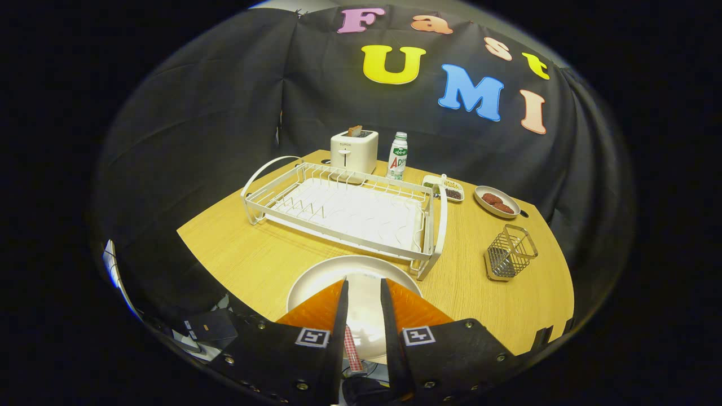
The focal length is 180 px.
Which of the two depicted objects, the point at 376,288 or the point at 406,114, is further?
the point at 406,114

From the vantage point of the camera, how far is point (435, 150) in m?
0.85

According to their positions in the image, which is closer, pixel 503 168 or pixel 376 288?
pixel 376 288

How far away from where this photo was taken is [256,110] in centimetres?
69.1

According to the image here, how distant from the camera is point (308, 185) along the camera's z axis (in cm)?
54.1

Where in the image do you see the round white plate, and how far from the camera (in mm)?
(321, 276), 264 mm

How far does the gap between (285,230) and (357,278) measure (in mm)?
197

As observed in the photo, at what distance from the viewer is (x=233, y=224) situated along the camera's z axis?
36.8cm

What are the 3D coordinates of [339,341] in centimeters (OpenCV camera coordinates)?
(-1.2, 6.7, 6.1)

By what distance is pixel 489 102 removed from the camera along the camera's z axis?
615 mm

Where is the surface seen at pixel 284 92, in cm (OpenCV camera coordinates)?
(-47.6, -78.8, 78.4)

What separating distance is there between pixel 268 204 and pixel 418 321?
1.502 ft

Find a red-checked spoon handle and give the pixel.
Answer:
(353, 349)

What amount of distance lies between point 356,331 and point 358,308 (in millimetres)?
42

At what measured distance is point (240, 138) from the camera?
27.22 inches

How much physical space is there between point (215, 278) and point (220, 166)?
2.343 feet

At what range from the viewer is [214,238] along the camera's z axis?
315 millimetres

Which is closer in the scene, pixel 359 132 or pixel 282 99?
pixel 359 132

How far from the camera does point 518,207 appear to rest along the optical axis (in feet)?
1.60
